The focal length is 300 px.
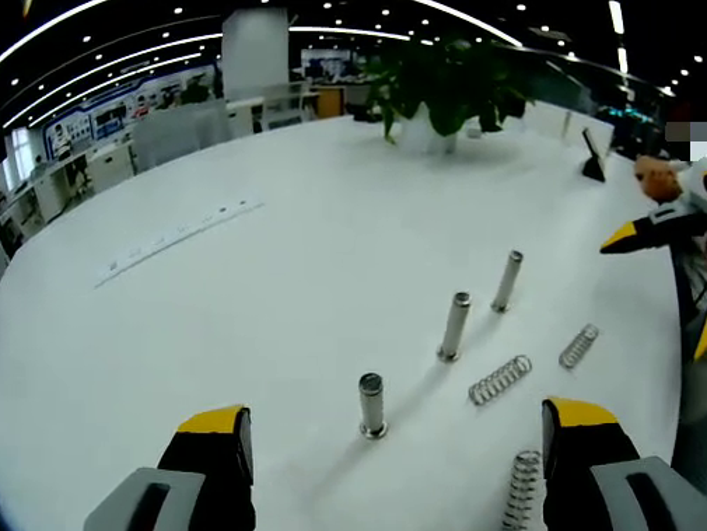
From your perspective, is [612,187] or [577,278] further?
[612,187]

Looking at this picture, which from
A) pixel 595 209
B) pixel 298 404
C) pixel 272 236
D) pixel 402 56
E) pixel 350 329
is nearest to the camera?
pixel 298 404

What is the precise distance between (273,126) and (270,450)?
9.885 ft

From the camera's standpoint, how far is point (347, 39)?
15.722ft

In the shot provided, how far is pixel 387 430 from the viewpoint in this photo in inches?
6.53

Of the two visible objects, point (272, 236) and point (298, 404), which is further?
point (272, 236)

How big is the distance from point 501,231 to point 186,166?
78.0cm

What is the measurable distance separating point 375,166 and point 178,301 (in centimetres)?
44.2

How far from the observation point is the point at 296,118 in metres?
2.850

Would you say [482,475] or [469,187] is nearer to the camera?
[482,475]

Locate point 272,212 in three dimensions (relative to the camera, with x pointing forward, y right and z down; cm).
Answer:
(41.7, -11.9, -7.6)

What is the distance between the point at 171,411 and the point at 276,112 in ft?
9.951

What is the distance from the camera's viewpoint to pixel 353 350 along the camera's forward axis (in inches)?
8.70

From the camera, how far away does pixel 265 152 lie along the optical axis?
715mm

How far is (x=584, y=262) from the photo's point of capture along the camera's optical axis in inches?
11.57

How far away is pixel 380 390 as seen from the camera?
0.433ft

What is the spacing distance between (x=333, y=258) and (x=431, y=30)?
6501 mm

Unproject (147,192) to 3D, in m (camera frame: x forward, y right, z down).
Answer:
(0.567, -0.493, -0.170)

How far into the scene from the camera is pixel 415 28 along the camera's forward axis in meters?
4.561

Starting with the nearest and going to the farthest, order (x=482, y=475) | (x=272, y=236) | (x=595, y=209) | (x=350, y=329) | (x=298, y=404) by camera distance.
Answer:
1. (x=482, y=475)
2. (x=298, y=404)
3. (x=350, y=329)
4. (x=272, y=236)
5. (x=595, y=209)

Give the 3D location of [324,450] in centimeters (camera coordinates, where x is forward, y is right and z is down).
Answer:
(15.8, -2.1, 11.3)

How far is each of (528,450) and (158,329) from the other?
32.1 centimetres

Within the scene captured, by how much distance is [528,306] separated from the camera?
24.5 centimetres
